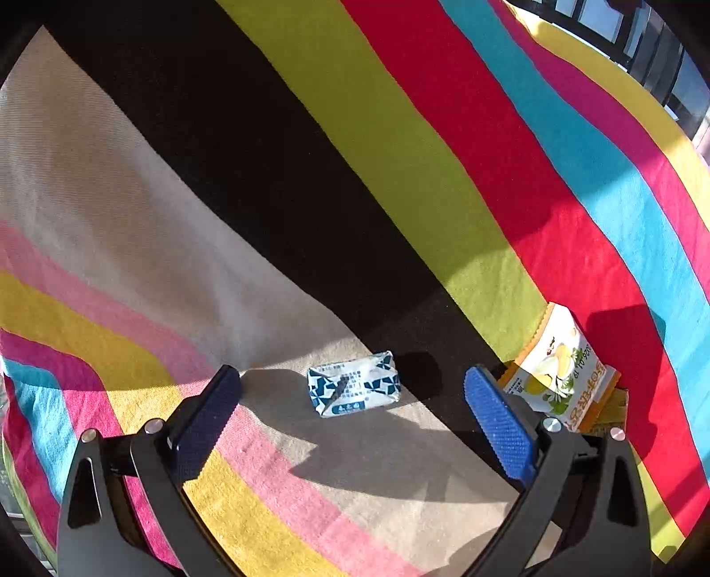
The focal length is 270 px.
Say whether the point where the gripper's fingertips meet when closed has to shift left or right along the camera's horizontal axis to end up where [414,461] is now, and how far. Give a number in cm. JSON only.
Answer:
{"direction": "right", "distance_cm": 2.7}

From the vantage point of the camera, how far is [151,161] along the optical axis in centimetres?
6.0

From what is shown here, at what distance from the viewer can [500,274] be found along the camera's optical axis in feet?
0.391

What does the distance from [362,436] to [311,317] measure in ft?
0.186

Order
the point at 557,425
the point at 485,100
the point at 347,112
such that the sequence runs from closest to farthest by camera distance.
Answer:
the point at 557,425 < the point at 347,112 < the point at 485,100

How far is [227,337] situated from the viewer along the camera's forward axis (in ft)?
0.349

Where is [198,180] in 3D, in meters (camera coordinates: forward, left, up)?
(0.072, 0.050, 0.036)

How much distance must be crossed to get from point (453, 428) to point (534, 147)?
6.29 inches

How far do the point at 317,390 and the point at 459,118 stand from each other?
137mm

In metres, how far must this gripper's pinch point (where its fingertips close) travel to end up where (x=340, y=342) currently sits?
0.020

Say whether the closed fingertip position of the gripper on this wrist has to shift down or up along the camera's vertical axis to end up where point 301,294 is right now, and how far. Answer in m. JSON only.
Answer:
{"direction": "up", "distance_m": 0.034}

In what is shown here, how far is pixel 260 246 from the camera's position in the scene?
0.093 metres

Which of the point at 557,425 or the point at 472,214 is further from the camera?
the point at 472,214

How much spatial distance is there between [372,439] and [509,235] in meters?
0.116

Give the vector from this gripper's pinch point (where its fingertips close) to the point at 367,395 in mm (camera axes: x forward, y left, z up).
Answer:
(-29, -5, -5)

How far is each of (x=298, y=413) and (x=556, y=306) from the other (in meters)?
0.139

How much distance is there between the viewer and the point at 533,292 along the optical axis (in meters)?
0.120

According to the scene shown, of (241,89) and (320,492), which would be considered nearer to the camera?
(241,89)

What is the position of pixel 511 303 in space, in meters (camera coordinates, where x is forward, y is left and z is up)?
(0.120, -0.078, -0.006)

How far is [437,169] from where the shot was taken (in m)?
0.107

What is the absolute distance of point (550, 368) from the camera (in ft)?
0.341

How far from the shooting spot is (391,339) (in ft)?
0.388

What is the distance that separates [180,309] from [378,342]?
85mm

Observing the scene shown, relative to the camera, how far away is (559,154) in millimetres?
117

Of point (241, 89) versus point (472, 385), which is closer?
point (241, 89)

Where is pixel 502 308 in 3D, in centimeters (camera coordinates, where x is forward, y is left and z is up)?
(12.0, -7.3, -0.8)

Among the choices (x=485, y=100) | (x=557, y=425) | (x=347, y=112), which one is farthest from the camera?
(x=485, y=100)
